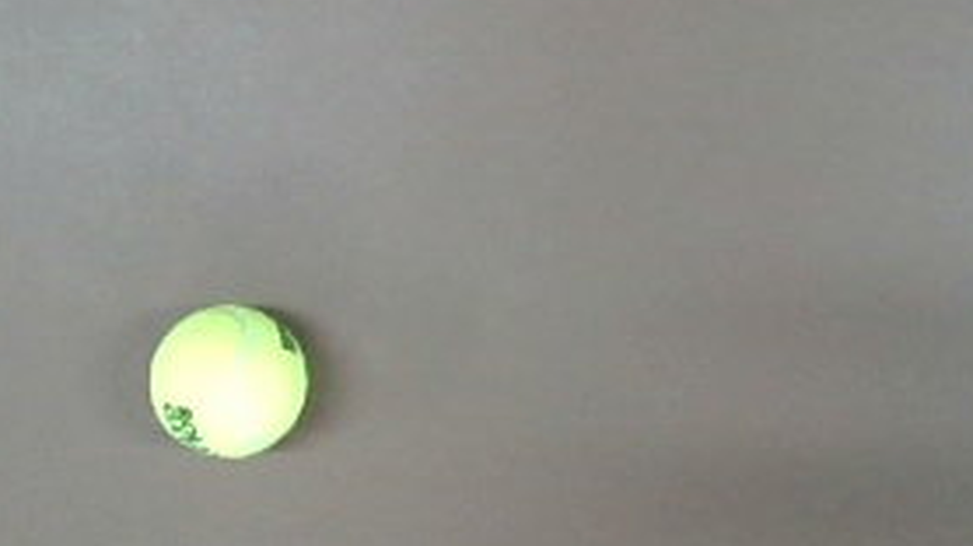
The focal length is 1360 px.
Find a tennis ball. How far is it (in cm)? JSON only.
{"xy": [229, 383], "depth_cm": 58.7}
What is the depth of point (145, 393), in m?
0.641
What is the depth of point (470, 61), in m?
0.625
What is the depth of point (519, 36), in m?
0.625
